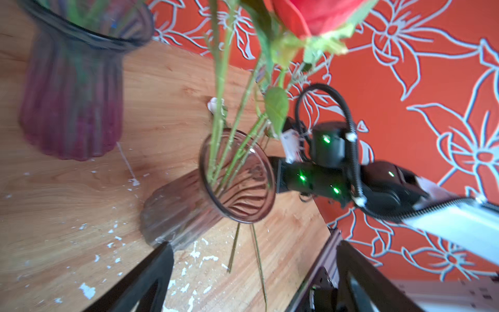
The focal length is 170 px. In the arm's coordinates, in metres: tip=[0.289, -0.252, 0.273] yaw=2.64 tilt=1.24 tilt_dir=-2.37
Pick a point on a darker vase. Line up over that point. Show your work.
Darker vase: pixel (71, 106)
Spot straight below the gripper: (133, 282)
Error right in the picture ≈ -0.139 m
Error up in the picture ≈ 0.139 m
Picture right, in the arm's axes = (cos(yaw), sin(yaw)) = (cos(2.64), sin(2.64)) = (-0.877, 0.481)
Picture up, in the arm's axes = (-sin(yaw), cos(yaw)) = (-0.481, -0.877)
Move = error right * picture right + error up * picture up = -0.139 * (-0.877, 0.481) + 0.139 * (-0.481, -0.877) = (0.055, -0.189) m
New position = tip + move = (0.289, -0.252) + (0.055, -0.189) = (0.344, -0.441) m
Length of the move = sqrt(0.055^2 + (-0.189)^2) = 0.197 m
Lined up before the move (within 0.02 m)? 0.197 >= 0.02, so no
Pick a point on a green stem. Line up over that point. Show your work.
Green stem: pixel (231, 137)
Spot straight below the gripper: (133, 282)
Error right in the picture ≈ 0.009 m
Error up in the picture ≈ 0.114 m
Picture right, in the arm's axes = (cos(yaw), sin(yaw)) = (cos(2.64), sin(2.64)) = (-0.877, 0.481)
Picture up, in the arm's axes = (-sin(yaw), cos(yaw)) = (-0.481, -0.877)
Move = error right * picture right + error up * picture up = 0.009 * (-0.877, 0.481) + 0.114 * (-0.481, -0.877) = (-0.063, -0.096) m
New position = tip + move = (0.289, -0.252) + (-0.063, -0.096) = (0.226, -0.348) m
Length of the move = sqrt((-0.063)^2 + (-0.096)^2) = 0.115 m
Lined up before the move (within 0.02 m)? 0.115 >= 0.02, so no
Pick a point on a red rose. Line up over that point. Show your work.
Red rose: pixel (310, 17)
Spot straight below the gripper: (133, 282)
Error right in the picture ≈ -0.032 m, ignoring height (the point only appears right of the landing spot because of the viewpoint)
Error up in the picture ≈ 0.068 m
Picture right, in the arm's axes = (cos(yaw), sin(yaw)) = (cos(2.64), sin(2.64)) = (-0.877, 0.481)
Picture up, in the arm's axes = (-sin(yaw), cos(yaw)) = (-0.481, -0.877)
Move = error right * picture right + error up * picture up = -0.032 * (-0.877, 0.481) + 0.068 * (-0.481, -0.877) = (-0.005, -0.075) m
New position = tip + move = (0.289, -0.252) + (-0.005, -0.075) = (0.284, -0.327) m
Length of the move = sqrt((-0.005)^2 + (-0.075)^2) = 0.075 m
Lined up before the move (within 0.02 m)? 0.075 >= 0.02, so no
